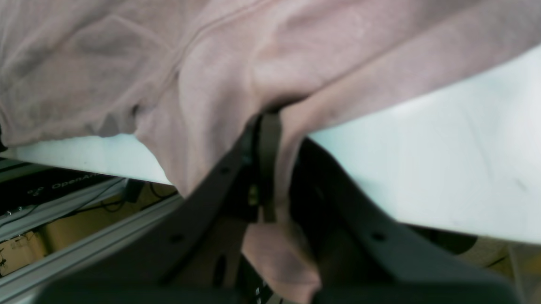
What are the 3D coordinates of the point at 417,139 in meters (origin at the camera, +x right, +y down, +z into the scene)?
(0.059, -0.005, 0.100)

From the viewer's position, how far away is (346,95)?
106mm

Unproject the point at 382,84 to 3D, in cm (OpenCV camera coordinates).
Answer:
(4.5, -2.8, 10.2)

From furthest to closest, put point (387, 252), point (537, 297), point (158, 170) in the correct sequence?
point (537, 297) → point (158, 170) → point (387, 252)

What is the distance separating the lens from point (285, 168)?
0.095 meters

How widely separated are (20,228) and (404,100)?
116.6 centimetres

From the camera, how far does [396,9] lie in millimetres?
97

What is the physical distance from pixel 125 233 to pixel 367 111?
0.257 meters

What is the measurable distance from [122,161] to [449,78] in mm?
248

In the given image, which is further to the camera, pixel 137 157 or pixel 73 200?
pixel 73 200

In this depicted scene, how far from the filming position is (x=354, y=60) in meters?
0.106

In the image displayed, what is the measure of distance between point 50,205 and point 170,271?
1.154m

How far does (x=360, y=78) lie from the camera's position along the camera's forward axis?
0.105 metres

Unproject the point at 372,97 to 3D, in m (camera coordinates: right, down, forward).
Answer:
(0.042, -0.023, 0.105)

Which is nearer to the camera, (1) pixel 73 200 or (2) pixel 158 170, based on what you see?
(2) pixel 158 170

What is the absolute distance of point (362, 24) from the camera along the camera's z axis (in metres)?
0.104

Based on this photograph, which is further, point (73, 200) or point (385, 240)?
point (73, 200)

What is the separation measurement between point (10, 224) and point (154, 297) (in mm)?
1162

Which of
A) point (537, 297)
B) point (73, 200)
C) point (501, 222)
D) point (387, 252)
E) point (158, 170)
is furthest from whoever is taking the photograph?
point (73, 200)

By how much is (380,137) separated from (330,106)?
26 millimetres

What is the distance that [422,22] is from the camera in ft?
0.308

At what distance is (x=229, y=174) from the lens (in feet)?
0.271

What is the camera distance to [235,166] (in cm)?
8.6
